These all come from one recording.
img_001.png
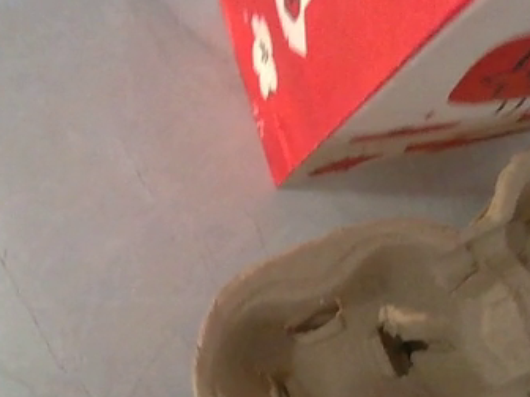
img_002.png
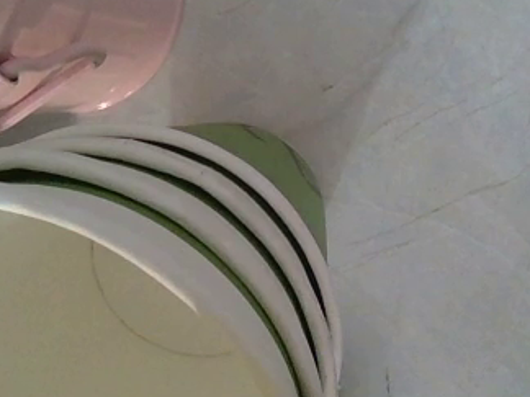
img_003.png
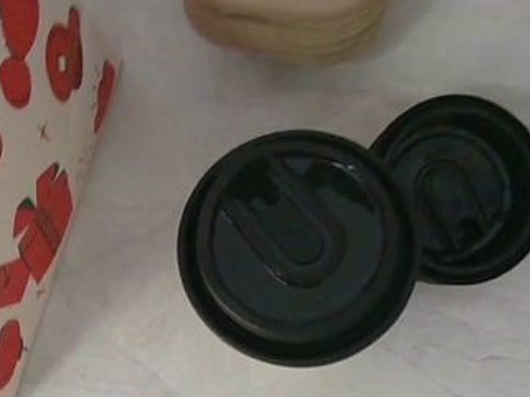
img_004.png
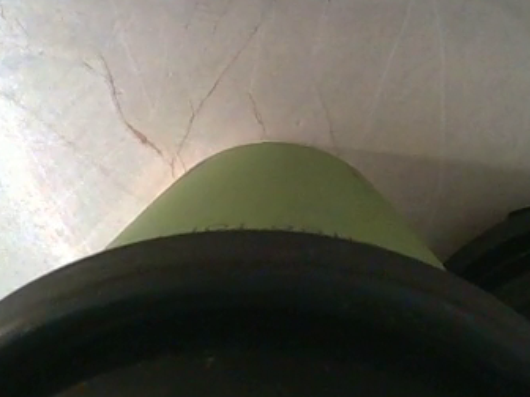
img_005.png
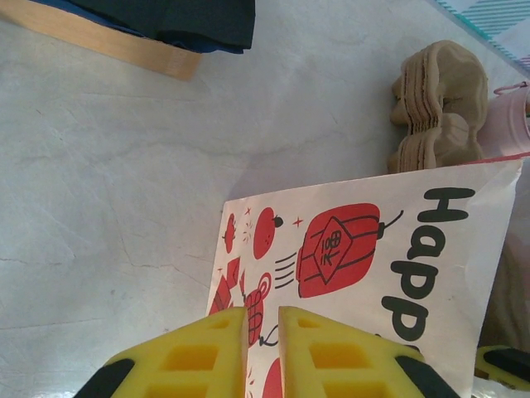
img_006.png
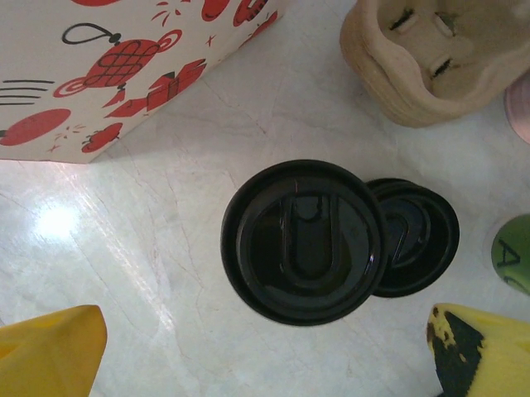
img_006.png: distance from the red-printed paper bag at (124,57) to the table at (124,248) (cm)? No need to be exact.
The table at (124,248) lies at a distance from the red-printed paper bag at (124,57) of about 18 cm.

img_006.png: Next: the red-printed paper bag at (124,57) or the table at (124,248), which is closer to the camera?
Between the red-printed paper bag at (124,57) and the table at (124,248), the one that comes first in depth is the red-printed paper bag.

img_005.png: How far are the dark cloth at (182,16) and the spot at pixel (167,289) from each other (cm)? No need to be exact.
The Euclidean distance from the dark cloth at (182,16) to the spot at pixel (167,289) measures 24 cm.

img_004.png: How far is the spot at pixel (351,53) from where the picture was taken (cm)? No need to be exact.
The spot at pixel (351,53) lies at roughly 15 cm from the camera.

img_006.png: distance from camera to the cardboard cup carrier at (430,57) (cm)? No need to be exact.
Looking through the camera, the cardboard cup carrier at (430,57) is about 24 cm away.

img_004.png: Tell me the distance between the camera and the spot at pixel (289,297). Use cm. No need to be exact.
The spot at pixel (289,297) appears at a camera distance of 6 cm.

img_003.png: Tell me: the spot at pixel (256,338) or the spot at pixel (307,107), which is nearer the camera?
Comparing the spot at pixel (256,338) and the spot at pixel (307,107), the smaller distance from the camera belongs to the spot at pixel (256,338).

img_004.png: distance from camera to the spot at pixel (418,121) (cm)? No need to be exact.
The camera's distance to the spot at pixel (418,121) comes out to 16 cm.

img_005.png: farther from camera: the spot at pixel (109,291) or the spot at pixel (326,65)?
Of the spot at pixel (109,291) and the spot at pixel (326,65), the camera is farther from the spot at pixel (326,65).

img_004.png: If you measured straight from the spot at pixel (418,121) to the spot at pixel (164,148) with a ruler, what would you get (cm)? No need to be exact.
The distance of the spot at pixel (418,121) from the spot at pixel (164,148) is about 7 cm.

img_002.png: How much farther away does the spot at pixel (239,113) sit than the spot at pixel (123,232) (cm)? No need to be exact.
Depth-wise, the spot at pixel (239,113) exceeds the spot at pixel (123,232) by 17 cm.

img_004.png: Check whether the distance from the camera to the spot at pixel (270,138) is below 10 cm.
No.

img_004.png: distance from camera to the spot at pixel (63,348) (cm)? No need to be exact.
The spot at pixel (63,348) is at a depth of 6 cm.

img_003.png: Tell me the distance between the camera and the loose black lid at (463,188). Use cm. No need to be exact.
Judging by eye, the loose black lid at (463,188) is 32 cm from the camera.

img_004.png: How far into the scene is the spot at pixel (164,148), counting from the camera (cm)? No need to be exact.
The range from the camera to the spot at pixel (164,148) is 17 cm.

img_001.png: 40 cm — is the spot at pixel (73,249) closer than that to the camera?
Yes.

